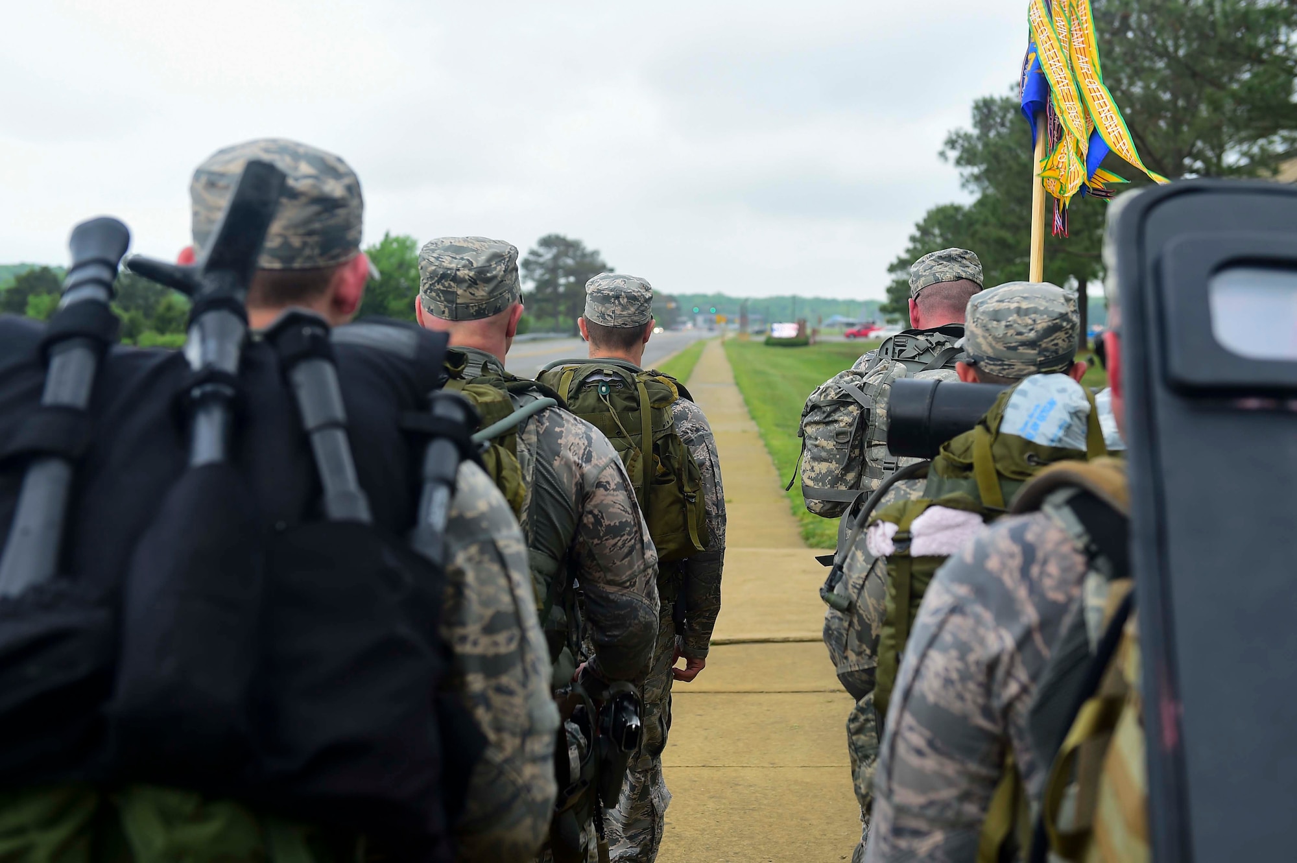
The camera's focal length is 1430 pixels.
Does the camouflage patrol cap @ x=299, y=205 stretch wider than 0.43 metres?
No.
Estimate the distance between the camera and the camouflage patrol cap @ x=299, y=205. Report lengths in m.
1.58 metres from the camera.
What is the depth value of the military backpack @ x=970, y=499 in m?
It's about 2.03 metres away.
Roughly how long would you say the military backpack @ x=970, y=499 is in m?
It comes to about 0.54 metres.
